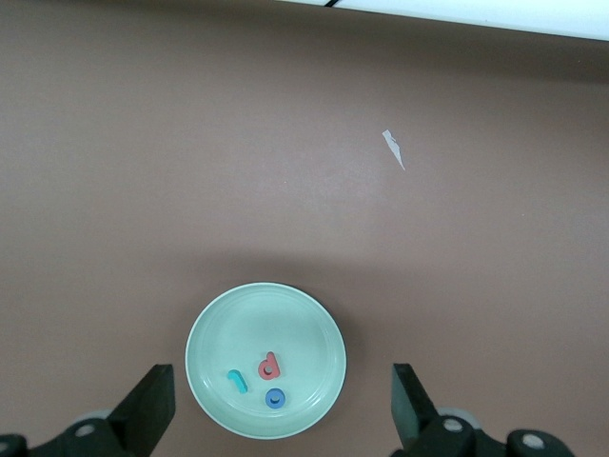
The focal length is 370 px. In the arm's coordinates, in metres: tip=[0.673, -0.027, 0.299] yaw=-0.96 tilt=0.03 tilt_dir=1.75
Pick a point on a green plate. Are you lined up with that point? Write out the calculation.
Green plate: pixel (257, 314)
Where the gripper would land: (305, 262)
Gap right in the picture: about -0.063 m
Gap up in the picture: about -0.065 m
Picture right, in the arm's axes = (cos(yaw), sin(yaw)) = (cos(-0.96), sin(-0.96)) = (0.574, -0.819)
Picture up, in the arm's axes = (-sin(yaw), cos(yaw)) = (0.819, 0.574)
Move = gap right * picture right + gap up * picture up = -0.063 * (0.574, -0.819) + (-0.065) * (0.819, 0.574) = (-0.089, 0.014) m
Goal = tip + move = (0.673, -0.027) + (-0.089, 0.014) = (0.584, -0.013) m
Length of the move = sqrt((-0.089)^2 + 0.014^2) = 0.090 m
Lined up (within 0.02 m)? 0.090 >= 0.02, so no
